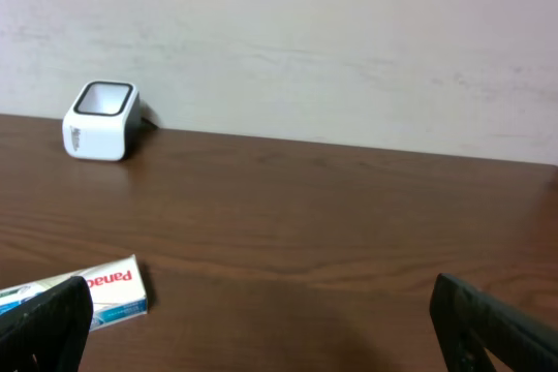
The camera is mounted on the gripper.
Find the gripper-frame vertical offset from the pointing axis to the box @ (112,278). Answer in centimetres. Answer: Down by 10.9 centimeters
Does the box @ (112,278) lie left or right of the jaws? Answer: Left
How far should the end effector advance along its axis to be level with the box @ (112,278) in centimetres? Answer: Roughly 14.0 centimeters
